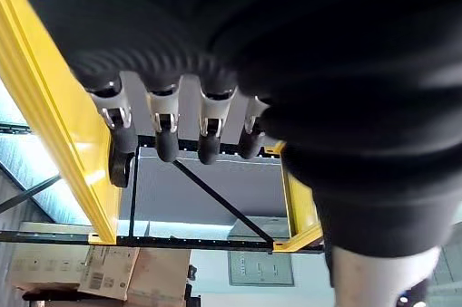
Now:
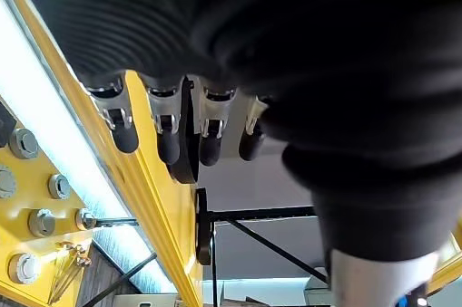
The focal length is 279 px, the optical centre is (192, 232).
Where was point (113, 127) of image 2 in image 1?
moved
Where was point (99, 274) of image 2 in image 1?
out of view
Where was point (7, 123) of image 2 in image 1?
out of view
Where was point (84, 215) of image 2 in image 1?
out of view
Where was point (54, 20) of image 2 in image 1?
on the gripper
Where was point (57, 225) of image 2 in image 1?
out of view
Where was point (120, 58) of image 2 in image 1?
on the gripper
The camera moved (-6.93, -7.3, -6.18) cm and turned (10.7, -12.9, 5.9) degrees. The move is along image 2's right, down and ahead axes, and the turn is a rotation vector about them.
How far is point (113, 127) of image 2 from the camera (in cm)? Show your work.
Match in image 1: it moved, so can't triangulate
Estimated depth ≈ 14.9 cm
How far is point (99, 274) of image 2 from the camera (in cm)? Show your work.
Match in image 1: out of view, so can't triangulate
Estimated depth ≈ 165.1 cm
